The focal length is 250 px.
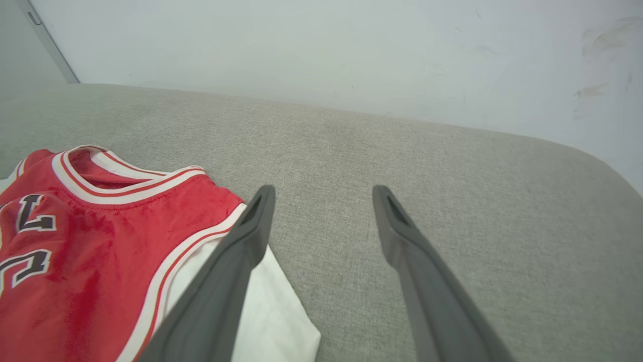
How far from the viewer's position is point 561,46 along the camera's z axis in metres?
0.401

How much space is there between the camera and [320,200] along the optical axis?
0.236m

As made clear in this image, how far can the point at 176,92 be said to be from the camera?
0.459 m

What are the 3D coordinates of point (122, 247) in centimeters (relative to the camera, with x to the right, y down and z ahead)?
(-15.9, 5.6, 19.1)

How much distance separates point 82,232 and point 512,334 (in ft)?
1.099

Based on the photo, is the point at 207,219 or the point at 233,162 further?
the point at 233,162

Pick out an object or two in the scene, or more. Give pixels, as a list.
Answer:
- grey slanted strip (45,40)

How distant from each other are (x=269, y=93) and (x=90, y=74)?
67.1 centimetres

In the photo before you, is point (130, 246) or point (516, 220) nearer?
point (130, 246)

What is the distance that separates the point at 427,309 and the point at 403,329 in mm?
123

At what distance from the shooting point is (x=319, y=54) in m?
0.530

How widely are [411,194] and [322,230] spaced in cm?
10.0

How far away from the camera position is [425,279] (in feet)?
0.221

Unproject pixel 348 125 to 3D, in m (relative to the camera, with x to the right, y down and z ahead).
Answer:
(0.041, -0.076, 0.355)

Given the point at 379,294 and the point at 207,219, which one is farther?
the point at 207,219

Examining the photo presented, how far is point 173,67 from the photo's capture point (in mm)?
666

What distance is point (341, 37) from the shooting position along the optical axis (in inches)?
19.53

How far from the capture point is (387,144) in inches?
12.38
